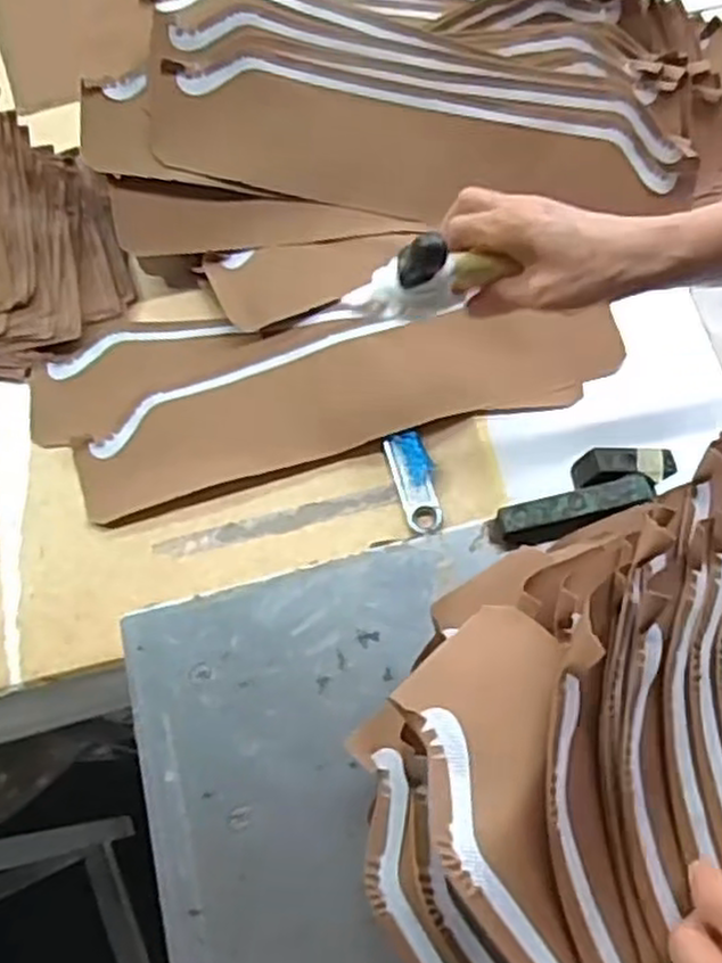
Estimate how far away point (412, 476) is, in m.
0.583
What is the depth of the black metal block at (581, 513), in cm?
45.0
